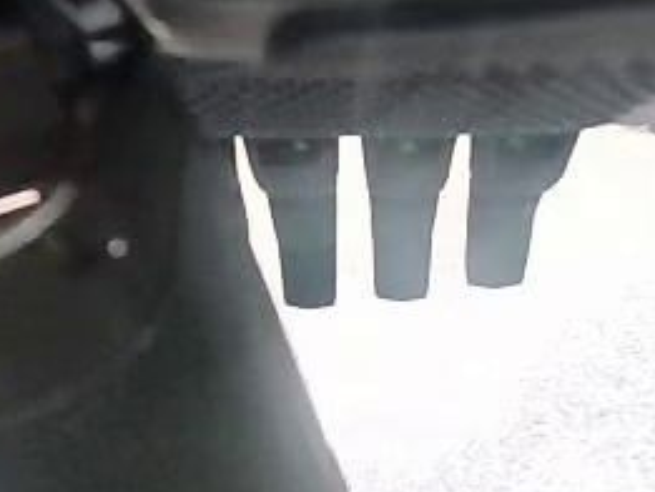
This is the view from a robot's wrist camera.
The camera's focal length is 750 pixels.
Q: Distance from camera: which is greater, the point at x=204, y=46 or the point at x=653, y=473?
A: point at x=653, y=473
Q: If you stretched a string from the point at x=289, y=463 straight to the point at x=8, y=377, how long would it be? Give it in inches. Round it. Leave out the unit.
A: 1
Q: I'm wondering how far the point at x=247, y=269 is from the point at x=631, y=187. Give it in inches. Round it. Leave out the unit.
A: 31
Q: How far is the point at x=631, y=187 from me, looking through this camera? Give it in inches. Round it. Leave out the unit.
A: 31
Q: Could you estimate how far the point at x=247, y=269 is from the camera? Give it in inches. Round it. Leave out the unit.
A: 3
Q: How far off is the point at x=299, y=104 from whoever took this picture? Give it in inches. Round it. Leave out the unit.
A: 3
